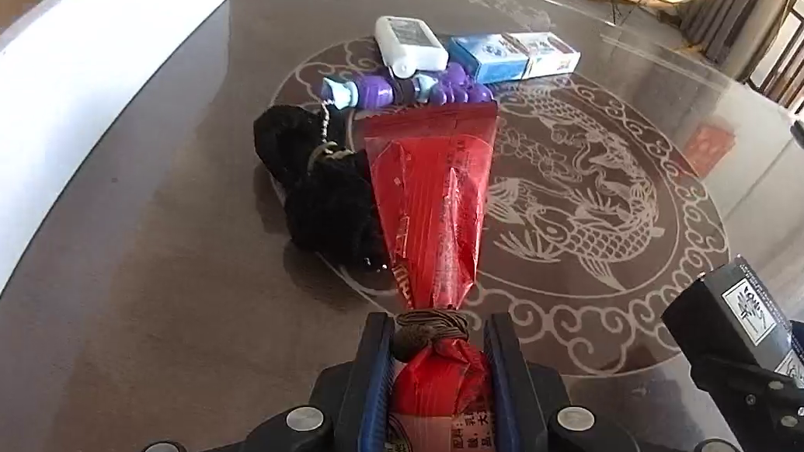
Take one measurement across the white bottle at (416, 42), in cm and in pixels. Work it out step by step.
True span ≈ 4.5 cm
Edge pixels: (379, 50), (437, 39)
Span in the image = √((437 - 379)² + (50 - 39)²) = 59 px
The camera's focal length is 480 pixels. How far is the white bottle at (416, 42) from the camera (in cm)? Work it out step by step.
Distance from the camera = focal length · true span / span in the image = 480 · 4.5 / 59 = 36.6 cm
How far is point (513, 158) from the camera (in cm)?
30.7
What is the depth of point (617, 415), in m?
0.20
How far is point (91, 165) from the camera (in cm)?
24.4
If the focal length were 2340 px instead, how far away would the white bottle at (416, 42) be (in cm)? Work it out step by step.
Distance from the camera = focal length · true span / span in the image = 2340 · 4.5 / 59 = 178.5 cm
